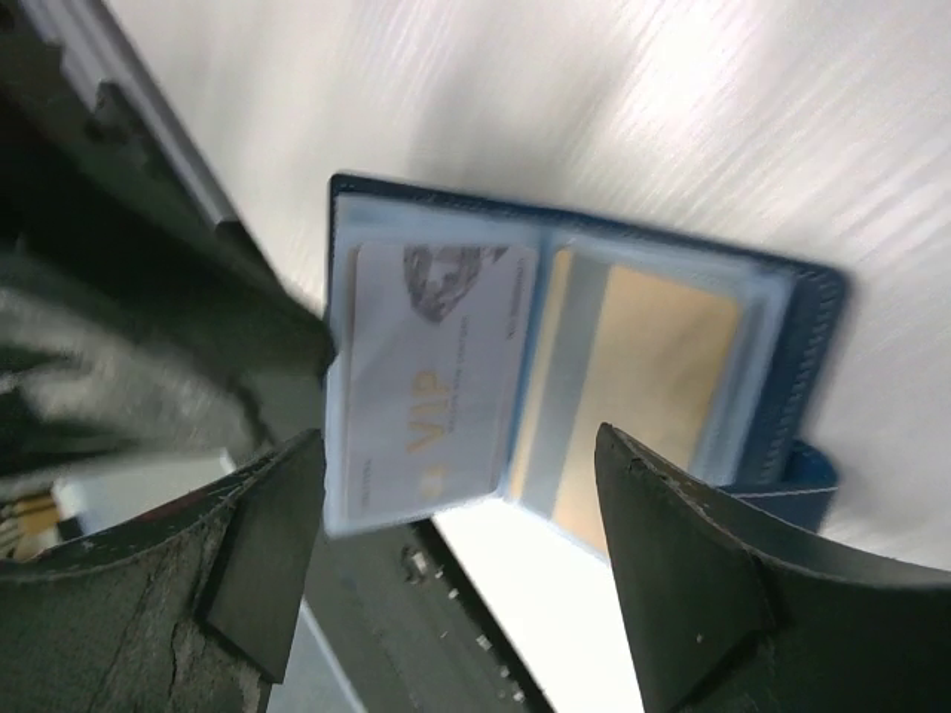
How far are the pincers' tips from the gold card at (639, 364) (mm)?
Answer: 53mm
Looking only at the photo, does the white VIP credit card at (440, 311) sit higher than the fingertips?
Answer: yes
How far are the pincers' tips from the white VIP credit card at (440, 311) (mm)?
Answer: 37mm
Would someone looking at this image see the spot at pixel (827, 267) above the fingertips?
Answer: yes
